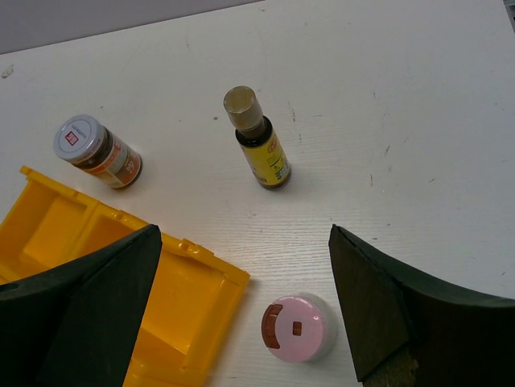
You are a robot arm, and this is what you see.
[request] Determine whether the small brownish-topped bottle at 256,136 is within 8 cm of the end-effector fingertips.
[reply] Nope
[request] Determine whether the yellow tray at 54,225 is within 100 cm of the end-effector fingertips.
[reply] Yep
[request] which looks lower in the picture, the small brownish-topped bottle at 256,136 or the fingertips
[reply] The fingertips
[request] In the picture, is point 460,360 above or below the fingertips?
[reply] Below
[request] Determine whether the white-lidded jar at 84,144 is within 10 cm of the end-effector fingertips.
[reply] Nope
